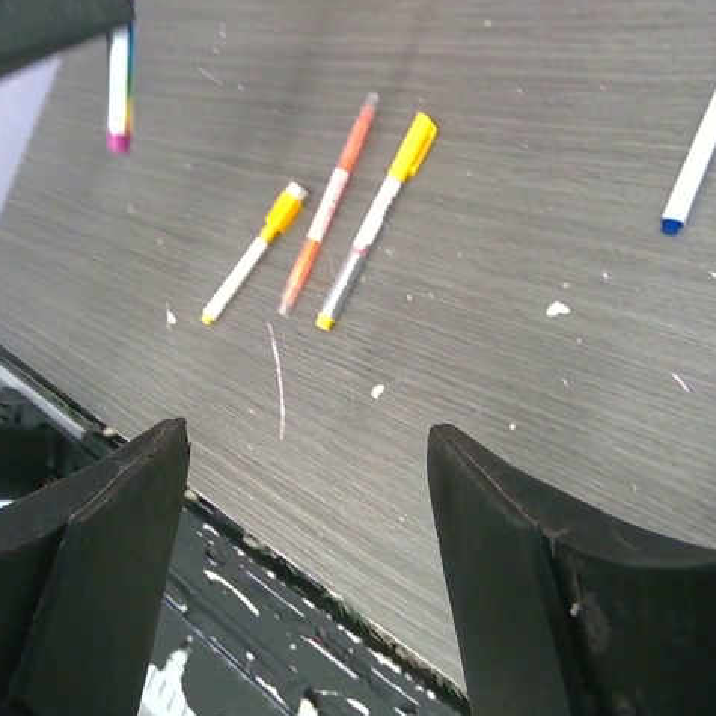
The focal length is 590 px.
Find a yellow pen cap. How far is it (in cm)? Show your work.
Location: (287, 207)
Endpoints: (265, 240), (301, 186)
Apparent span = sqrt((301 - 265)**2 + (240 - 186)**2) = 65 px
Physical span ~ 4.3 cm
Distance = focal length * physical span / apparent span = 590 * 4.3 / 65 = 39.0 cm
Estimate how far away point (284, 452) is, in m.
0.37
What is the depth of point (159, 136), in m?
0.51
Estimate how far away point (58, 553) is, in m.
0.08
